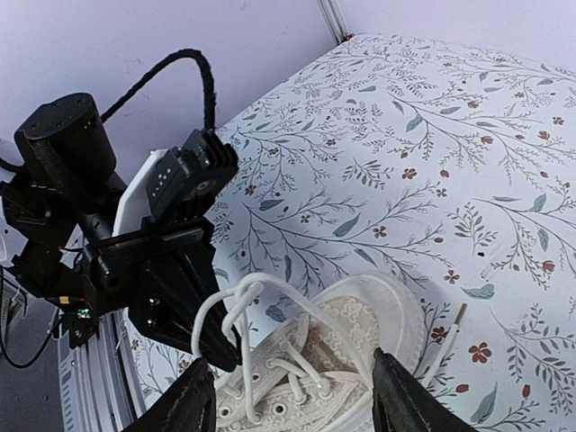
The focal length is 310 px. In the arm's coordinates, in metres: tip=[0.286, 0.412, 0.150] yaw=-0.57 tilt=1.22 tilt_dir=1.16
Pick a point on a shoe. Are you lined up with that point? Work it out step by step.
Shoe: at (304, 380)
Going straight down, the gripper lands at: (359, 402)
Offset right in the image ~ -0.032 m
Offset up in the image ~ 0.016 m
Image right, in the arm's axes = (cos(yaw), sin(yaw)) = (cos(-0.57), sin(-0.57)) = (0.842, -0.540)
Image up, in the arm's axes = (-sin(yaw), cos(yaw)) = (0.540, 0.842)
Move = offset right * image right + offset up * image up = -0.032 * (0.842, -0.540) + 0.016 * (0.540, 0.842) = (-0.018, 0.031) m
New position = tip + move = (0.286, 0.412) + (-0.018, 0.031) = (0.268, 0.443) m
Length of the move = sqrt((-0.018)**2 + 0.031**2) = 0.036 m
Lined up (within 0.02 m)? 0.036 >= 0.02, so no
